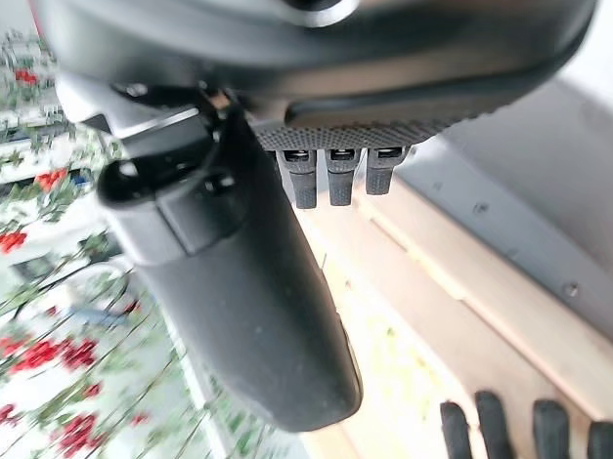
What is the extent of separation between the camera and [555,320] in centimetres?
22.9

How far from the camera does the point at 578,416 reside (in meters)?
0.187

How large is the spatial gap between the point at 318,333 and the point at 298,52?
0.198ft

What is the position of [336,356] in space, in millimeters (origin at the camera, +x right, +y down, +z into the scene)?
(8, 35, 80)

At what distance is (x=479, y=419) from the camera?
18.4cm

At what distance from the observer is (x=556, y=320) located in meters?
0.229

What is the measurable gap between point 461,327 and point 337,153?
176 millimetres

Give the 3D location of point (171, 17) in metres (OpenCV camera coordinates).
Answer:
(-0.018, -0.028, 0.039)

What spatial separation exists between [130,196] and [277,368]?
0.166 feet

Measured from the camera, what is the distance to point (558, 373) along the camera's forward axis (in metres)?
0.202

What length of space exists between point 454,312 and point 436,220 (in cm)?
9.7

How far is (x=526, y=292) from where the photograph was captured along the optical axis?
246 millimetres

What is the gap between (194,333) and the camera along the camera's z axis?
6.6cm

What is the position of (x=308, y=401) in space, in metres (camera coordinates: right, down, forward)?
(0.001, 0.047, 0.078)

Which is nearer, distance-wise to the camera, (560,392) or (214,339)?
(214,339)

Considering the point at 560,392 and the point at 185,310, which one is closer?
the point at 185,310

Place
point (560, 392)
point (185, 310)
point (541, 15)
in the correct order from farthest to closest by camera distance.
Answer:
point (560, 392)
point (185, 310)
point (541, 15)

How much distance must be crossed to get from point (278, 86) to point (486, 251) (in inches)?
11.27

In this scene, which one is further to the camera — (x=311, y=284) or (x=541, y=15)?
(x=311, y=284)

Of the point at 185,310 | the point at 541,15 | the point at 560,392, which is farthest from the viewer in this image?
the point at 560,392

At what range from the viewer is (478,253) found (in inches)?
10.69

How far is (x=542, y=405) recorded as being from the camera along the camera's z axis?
17.7cm

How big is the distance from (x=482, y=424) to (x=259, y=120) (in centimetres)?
22.1
